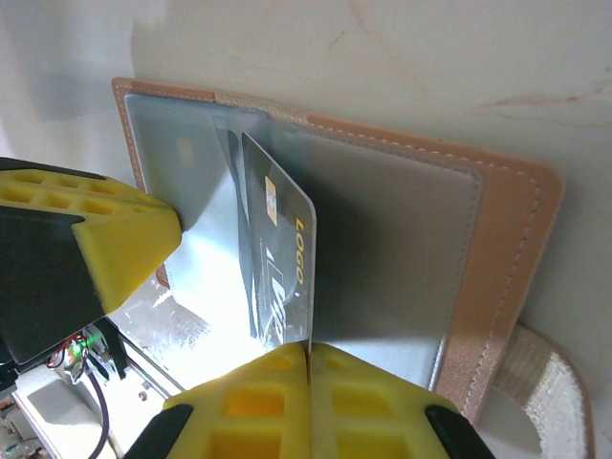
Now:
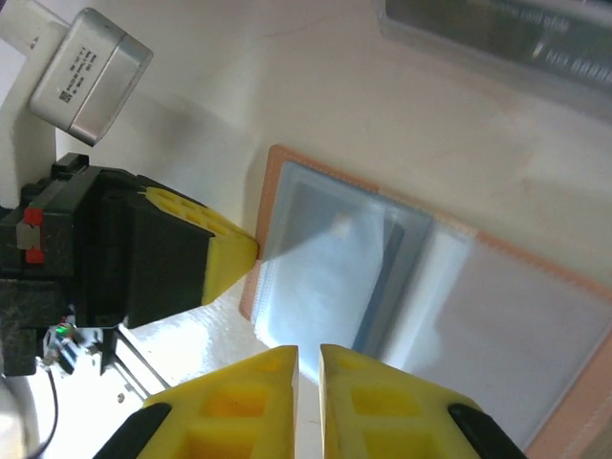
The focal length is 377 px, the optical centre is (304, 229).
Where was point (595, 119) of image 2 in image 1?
out of view
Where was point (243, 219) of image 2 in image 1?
[136, 181]
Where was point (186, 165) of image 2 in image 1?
[79, 140]
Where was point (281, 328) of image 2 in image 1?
[194, 291]
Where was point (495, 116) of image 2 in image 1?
out of view
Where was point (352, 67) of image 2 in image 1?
out of view
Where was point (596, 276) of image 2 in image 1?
[475, 114]
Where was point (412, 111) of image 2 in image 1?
out of view
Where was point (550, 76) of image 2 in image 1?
out of view
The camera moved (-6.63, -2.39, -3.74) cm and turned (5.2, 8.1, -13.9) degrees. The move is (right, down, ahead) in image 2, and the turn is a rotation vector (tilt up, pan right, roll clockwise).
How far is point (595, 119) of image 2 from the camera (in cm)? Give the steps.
Same point in image 1: out of view, so can't triangulate
Depth by eye: about 11.3 cm
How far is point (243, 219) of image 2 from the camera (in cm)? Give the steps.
Same point in image 1: (136, 181)
Lens distortion: small
Corrected for the turn = (136, 181) rotated by (-5.2, -8.1, 13.9) degrees = (84, 165)
Parallax in x = 84 - 243 = -159 px
Pixels from centre = 84 - 304 = -220 px
Depth = (focal length * move right - pixels from centre * move ahead) / parallax = (377 * (-6.63) - (-220) * (-3.74)) / (-159) = (-2499.51 - 822.8) / (-159) = -3322.31 / (-159) = 20.9 cm
